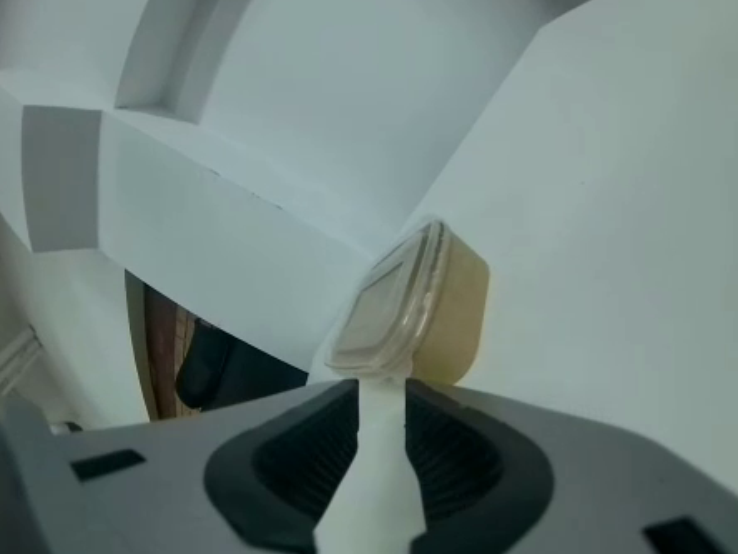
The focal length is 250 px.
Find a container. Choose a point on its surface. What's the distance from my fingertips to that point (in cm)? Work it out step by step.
Where the fingertips would meet: pixel (363, 376), depth ≈ 10.7 cm
Container: pixel (414, 321), depth ≈ 13.1 cm
Ahead = object depth - fingertip depth = 13.1 - 10.7 = 2.4 cm
Right of the fingertips ≈ 2.6 cm
Down from the fingertips ≈ -1.9 cm
Straight-line distance = √(ahead² + right² + down²) = √(2.4² + 2.6² + (-1.9)²) = 4.0 cm
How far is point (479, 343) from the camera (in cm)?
14.1
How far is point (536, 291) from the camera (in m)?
0.122
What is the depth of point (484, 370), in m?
0.127
